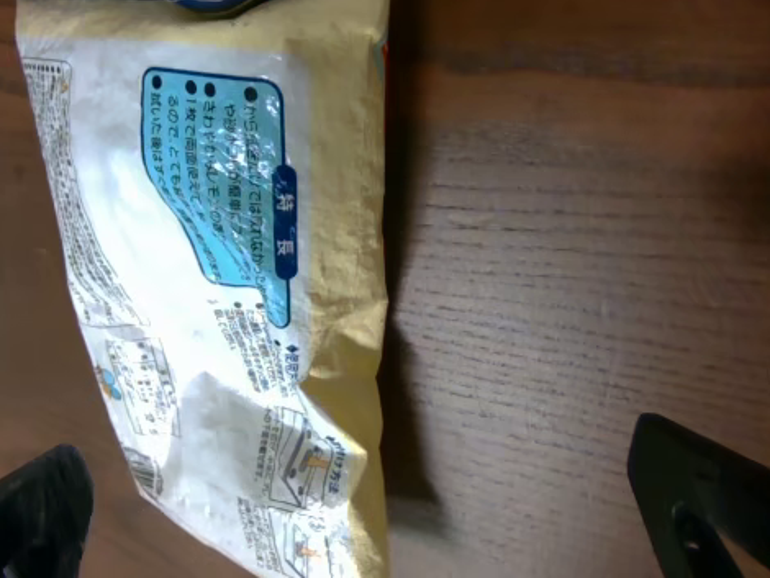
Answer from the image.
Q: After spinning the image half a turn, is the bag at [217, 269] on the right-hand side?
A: yes
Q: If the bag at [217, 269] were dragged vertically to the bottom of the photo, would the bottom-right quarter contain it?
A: no
